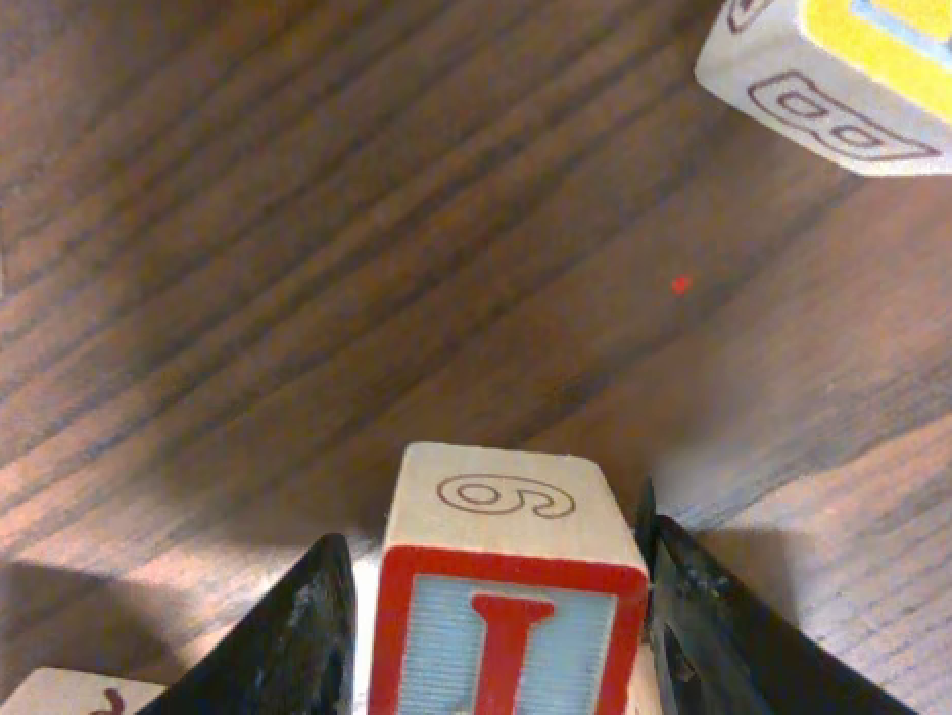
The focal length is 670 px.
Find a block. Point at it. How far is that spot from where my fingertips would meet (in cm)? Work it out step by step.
Where the fingertips would meet: pixel (480, 588), depth: about 9.5 cm
Block: pixel (513, 570), depth: about 7.3 cm
Forward = object depth - fingertip depth = 7.3 - 9.5 = -2.2 cm
Right of the fingertips: about 0.4 cm
Down from the fingertips: about -1.0 cm
Straight-line distance = sqrt(forward^2 + right^2 + down^2) = sqrt((-2.2)^2 + 0.4^2 + (-1.0)^2) = 2.4 cm
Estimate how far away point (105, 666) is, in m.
0.109
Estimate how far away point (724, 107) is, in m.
0.093
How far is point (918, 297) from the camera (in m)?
0.099
